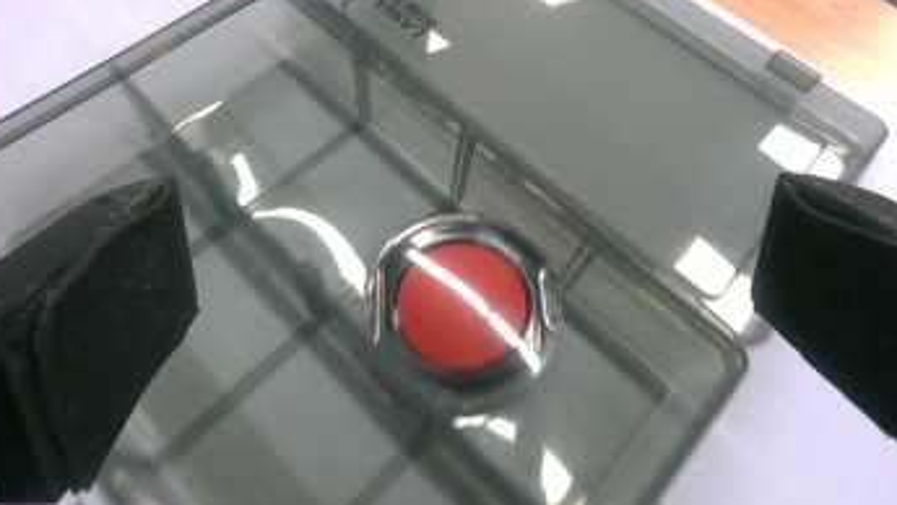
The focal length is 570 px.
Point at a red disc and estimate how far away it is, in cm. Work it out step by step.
Position in the image: (461, 290)
Edge pixels: (396, 305), (526, 305)
Span in pixels = 526 − 396 = 130 px
Actual span ≈ 4.1 cm
Distance from the camera = focal length × actual span ÷ span in pixels = 570 × 4.1 ÷ 130 = 18.0 cm
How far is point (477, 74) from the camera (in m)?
0.236
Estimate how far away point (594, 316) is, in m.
0.187
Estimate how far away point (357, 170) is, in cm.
21.0
